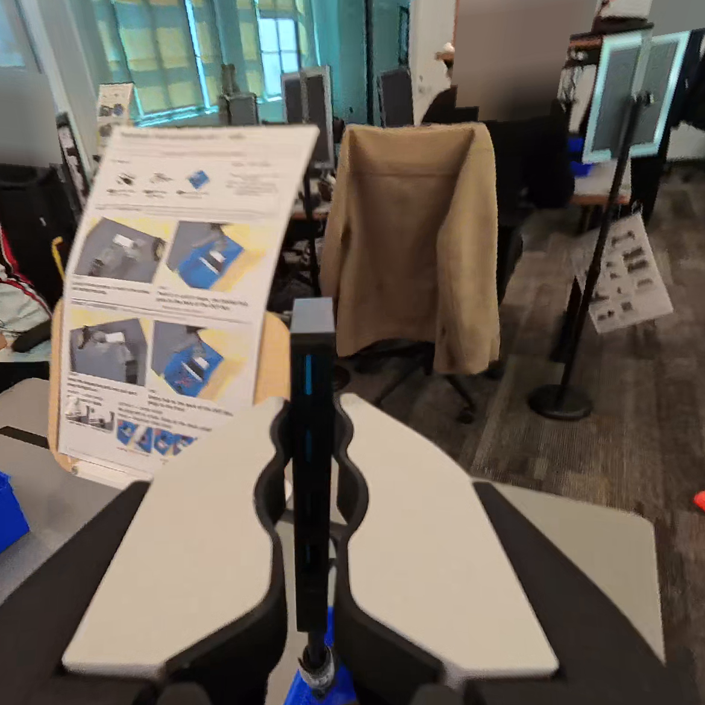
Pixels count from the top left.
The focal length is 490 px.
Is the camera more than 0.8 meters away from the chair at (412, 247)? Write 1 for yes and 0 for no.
1
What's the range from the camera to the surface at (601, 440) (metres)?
I'd say 1.91 meters.
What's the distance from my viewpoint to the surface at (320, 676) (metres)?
Somewhere near 0.21 meters.
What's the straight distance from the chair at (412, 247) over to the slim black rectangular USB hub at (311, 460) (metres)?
Approximately 1.64 meters.
